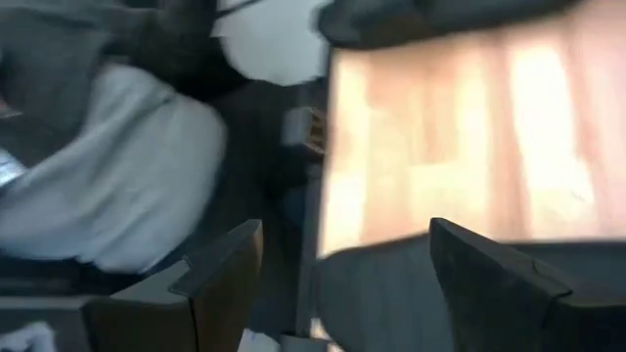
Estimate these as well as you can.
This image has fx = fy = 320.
What distance is the point at column 371, row 36 from the camera at, in cm? Number only.
36
Tell me the distance from the viewpoint to the point at column 527, row 247. I need it in cm. Number only.
22
Depth of the point at column 143, row 288 from the viewer, in cm? Number only.
6
Is it the case that the point at column 392, row 281 lies farther from the camera than the point at column 376, row 77? Return a boolean.
False
Now find how far the point at column 344, row 236 is from the point at column 371, row 36. I need it in cm. Number only.
22
Would you say the point at column 387, row 331 sits under 10 cm away from the camera? Return a boolean.
False
So how far away from us is the point at column 344, row 236 in this picture, in cm? Number only.
32
how far apart the point at column 376, row 77 and the point at column 527, row 247
I need it in cm. Number only.
23
